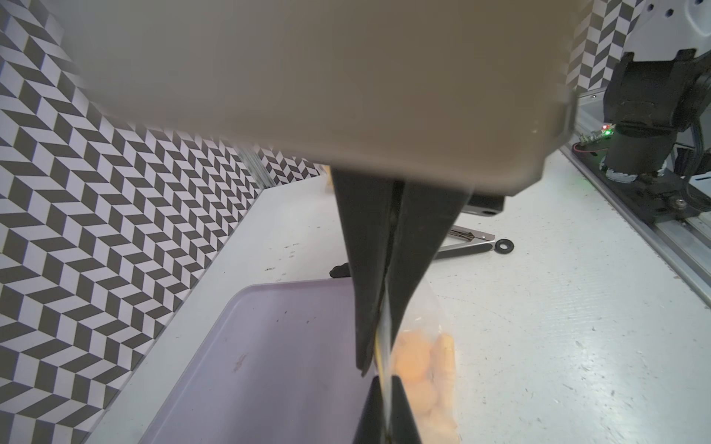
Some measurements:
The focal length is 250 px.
Prompt: Are my finger tips less than 110 mm off from the tray at column 269, row 364? (yes/no)
Response: No

